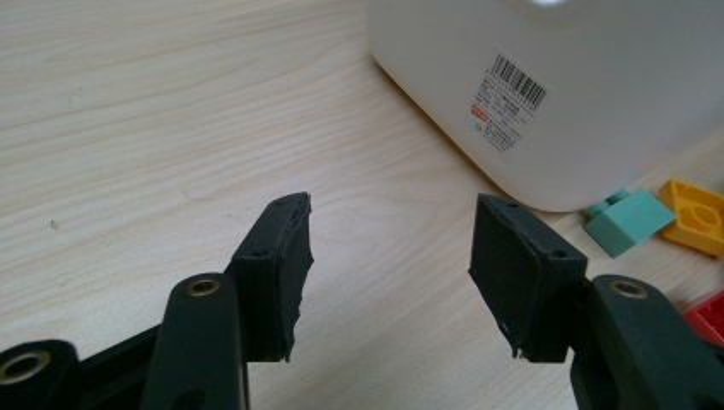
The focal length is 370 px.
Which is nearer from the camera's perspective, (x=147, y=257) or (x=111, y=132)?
(x=147, y=257)

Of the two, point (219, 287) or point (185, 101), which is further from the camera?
point (185, 101)

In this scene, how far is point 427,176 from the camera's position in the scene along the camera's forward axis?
0.614 feet

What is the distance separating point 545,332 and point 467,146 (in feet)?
0.386

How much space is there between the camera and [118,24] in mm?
235

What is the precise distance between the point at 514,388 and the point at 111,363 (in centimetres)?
12.8

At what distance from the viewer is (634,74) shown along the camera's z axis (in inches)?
4.42

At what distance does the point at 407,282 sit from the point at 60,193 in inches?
6.13

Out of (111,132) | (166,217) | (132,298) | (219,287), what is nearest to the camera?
(219,287)

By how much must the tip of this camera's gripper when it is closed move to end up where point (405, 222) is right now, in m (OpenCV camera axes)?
(0.010, 0.001, 0.057)

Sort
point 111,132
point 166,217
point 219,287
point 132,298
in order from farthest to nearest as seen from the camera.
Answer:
point 111,132, point 166,217, point 132,298, point 219,287

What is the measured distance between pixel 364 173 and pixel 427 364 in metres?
0.092

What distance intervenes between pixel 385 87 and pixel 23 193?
186mm

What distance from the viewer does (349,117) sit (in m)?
0.207

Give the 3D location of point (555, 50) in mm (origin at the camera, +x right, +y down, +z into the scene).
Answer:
(64, -51, 121)

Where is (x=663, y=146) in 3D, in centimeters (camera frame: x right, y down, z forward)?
(11.0, -2.2, 13.4)

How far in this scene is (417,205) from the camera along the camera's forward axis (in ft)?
0.579

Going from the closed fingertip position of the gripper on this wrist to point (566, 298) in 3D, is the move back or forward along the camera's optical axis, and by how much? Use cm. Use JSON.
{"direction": "back", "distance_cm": 4.1}

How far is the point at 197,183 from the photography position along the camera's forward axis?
17.1 cm

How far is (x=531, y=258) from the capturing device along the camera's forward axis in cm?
7.5

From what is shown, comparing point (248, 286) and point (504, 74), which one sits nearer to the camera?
point (248, 286)

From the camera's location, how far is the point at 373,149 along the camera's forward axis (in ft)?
0.637

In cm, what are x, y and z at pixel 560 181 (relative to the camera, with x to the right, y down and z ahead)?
(8.2, -1.0, 15.2)

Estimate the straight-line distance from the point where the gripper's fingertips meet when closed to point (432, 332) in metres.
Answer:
0.054

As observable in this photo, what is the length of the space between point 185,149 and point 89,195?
45mm

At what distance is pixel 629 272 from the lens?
16.7cm

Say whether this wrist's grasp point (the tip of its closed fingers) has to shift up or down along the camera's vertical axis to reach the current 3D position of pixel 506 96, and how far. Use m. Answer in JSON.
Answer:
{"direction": "up", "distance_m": 0.050}
